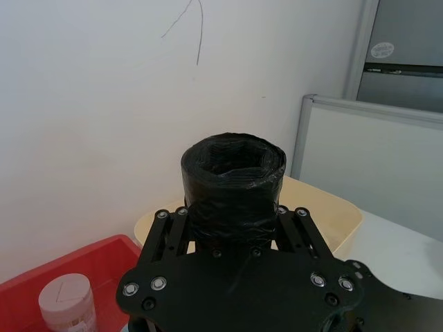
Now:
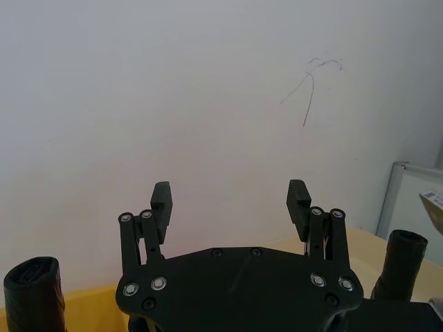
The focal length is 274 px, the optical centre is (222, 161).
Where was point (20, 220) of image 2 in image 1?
out of view
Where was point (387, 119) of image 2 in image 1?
[293, 50]
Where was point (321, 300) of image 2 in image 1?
on the gripper
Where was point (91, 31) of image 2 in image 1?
out of view
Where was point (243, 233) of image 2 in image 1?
[144, 196]
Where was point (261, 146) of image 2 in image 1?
[145, 94]
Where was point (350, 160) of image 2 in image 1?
[257, 99]
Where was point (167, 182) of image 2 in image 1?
moved
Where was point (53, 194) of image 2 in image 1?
out of view
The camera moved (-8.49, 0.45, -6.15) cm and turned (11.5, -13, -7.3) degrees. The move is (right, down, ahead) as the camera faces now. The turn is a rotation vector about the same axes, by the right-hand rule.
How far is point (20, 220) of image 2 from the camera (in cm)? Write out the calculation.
Match in image 1: out of view, so can't triangulate
Depth by eye: about 35.1 cm
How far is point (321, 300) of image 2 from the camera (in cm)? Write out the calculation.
Match in image 1: it moves with the camera, so can't triangulate
Depth by eye: about 9.7 cm
